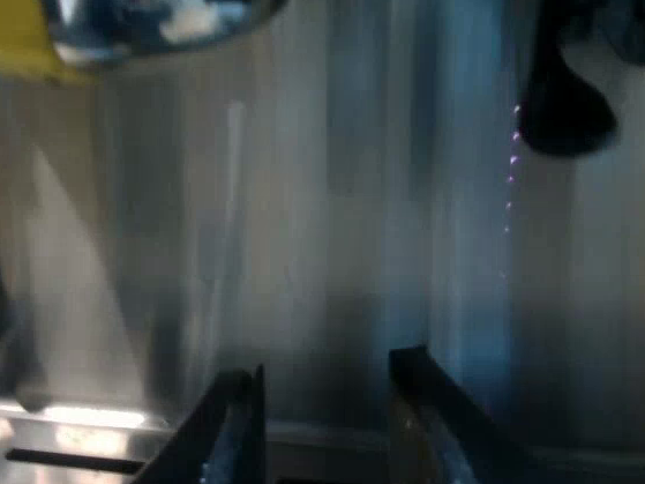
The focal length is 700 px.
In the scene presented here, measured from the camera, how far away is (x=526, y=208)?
0.557 feet

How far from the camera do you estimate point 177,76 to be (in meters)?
0.166

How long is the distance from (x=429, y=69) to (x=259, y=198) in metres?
0.052

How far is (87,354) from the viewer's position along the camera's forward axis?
20.6 centimetres

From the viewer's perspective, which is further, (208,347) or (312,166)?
(208,347)

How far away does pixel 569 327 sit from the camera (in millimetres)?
181

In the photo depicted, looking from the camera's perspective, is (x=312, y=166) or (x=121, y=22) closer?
(x=121, y=22)

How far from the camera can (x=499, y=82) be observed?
0.159m

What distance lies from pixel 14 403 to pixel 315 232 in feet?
0.375

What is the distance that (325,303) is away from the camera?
0.187 meters

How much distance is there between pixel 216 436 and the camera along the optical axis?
0.267 feet

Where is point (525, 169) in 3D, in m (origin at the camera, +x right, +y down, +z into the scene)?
(0.047, -0.017, 0.166)

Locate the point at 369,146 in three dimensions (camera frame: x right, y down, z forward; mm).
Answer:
(11, -23, 168)

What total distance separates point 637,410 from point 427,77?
0.106 meters

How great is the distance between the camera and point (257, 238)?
0.596ft

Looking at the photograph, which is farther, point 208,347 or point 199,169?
point 208,347

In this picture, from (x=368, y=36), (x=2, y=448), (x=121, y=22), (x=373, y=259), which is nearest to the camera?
(x=121, y=22)

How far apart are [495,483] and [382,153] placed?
108 mm

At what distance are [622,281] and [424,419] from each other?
0.358ft

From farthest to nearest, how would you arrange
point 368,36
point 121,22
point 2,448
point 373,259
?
point 2,448 > point 373,259 > point 368,36 > point 121,22

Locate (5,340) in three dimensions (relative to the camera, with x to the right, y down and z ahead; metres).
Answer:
(-0.092, 0.029, 0.206)

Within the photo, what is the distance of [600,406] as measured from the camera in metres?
0.190

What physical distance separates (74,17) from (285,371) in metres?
0.135
